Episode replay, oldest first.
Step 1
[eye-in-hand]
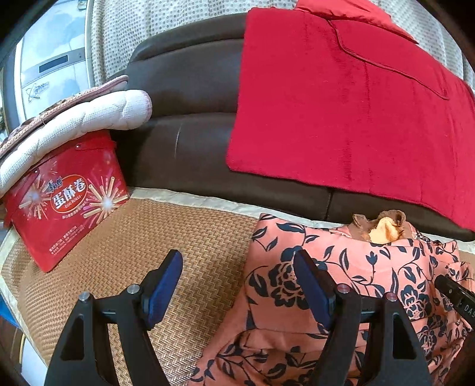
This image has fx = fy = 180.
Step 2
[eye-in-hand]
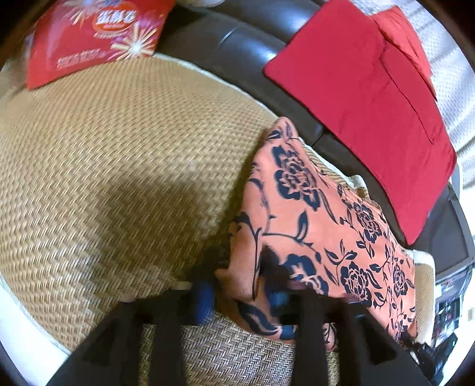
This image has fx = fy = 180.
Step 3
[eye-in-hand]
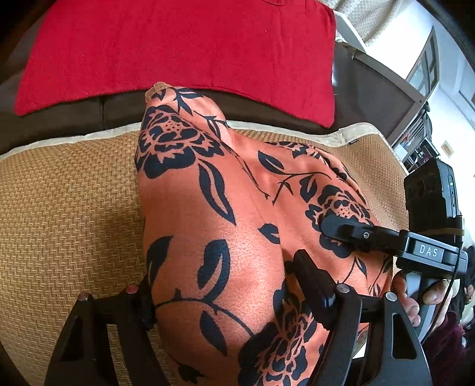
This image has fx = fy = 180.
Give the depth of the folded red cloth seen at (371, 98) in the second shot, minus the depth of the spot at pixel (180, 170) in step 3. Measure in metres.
0.221
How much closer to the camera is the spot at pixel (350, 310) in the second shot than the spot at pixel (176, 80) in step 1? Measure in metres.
0.301
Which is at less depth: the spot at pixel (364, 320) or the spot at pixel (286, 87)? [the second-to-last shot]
spot at pixel (364, 320)
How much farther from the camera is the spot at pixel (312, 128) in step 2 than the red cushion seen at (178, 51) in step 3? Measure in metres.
0.133
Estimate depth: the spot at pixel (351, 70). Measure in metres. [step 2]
0.282
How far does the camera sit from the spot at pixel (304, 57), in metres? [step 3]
0.324
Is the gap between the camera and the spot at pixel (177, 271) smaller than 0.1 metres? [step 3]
Yes.
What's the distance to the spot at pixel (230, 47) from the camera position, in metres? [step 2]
0.283
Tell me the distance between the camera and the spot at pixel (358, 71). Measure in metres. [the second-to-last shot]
0.279
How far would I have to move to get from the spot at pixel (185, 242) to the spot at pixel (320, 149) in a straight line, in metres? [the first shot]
0.279
